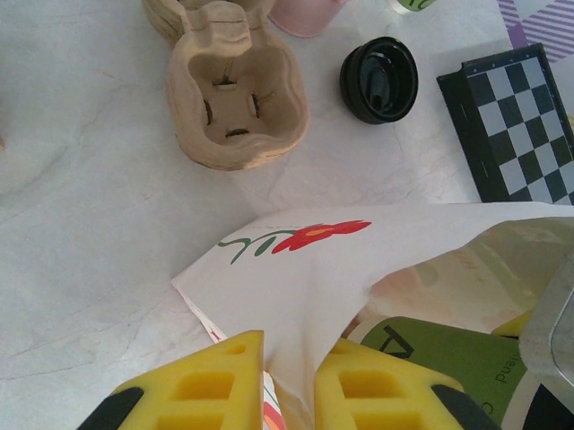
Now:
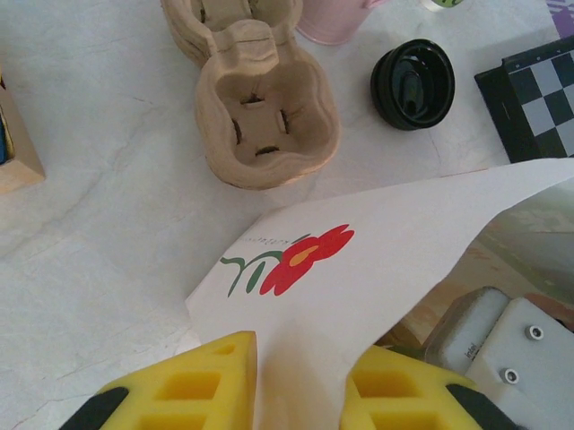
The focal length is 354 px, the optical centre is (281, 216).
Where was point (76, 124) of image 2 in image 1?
[40, 95]
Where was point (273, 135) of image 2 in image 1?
[244, 118]
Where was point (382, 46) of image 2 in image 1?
[352, 42]
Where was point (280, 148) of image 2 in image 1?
[250, 131]
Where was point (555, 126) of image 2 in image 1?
[507, 129]
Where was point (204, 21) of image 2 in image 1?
[178, 0]
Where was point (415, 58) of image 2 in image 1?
[382, 55]
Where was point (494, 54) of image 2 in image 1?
[455, 58]
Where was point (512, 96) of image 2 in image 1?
[470, 98]
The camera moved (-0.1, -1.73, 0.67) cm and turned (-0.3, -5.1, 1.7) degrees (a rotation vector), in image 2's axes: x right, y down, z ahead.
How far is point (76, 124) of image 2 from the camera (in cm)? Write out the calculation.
In image 1: (40, 95)
Lens distortion: small
Without the rotation = (40, 95) rotated by (0.3, 5.1, -1.7) degrees = (80, 106)
Parallax in y = 106 - 124 = -18 px
Pixels from centre = 106 - 216 = -110 px
Depth = (focal length * move down - pixels from centre * move ahead) / parallax = (354 * (-1.73) - (-110) * 0.67) / (-18) = (-612.42 - (-73.7)) / (-18) = -538.72 / (-18) = 29.9 cm
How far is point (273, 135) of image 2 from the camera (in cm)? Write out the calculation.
In image 1: (244, 118)
Lens distortion: small
Without the rotation = (244, 118) rotated by (0.3, 5.1, -1.7) degrees = (273, 117)
Parallax in y = 117 - 135 = -18 px
Pixels from centre = 117 - 216 = -99 px
Depth = (focal length * move down - pixels from centre * move ahead) / parallax = (354 * (-1.73) - (-99) * 0.67) / (-18) = (-612.42 - (-66.33)) / (-18) = -546.09 / (-18) = 30.3 cm
